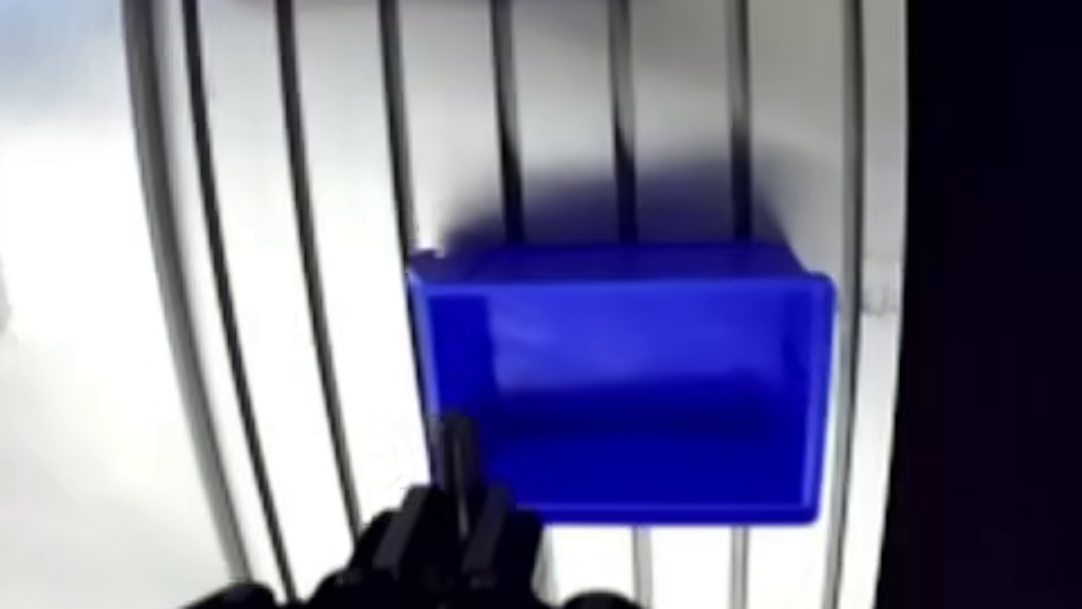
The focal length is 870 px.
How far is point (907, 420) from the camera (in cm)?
139.2
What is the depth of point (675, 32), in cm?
33.7
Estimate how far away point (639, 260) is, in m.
0.338
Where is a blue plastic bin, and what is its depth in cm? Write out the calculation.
Location: (627, 359)
Opposite edges: (424, 384), (828, 384)
Span in the image = 828 - 424 = 404 px
Actual span ≈ 17.0 cm
Depth = focal length × actual span / span in the image = 870 × 17.0 / 404 = 36.6 cm
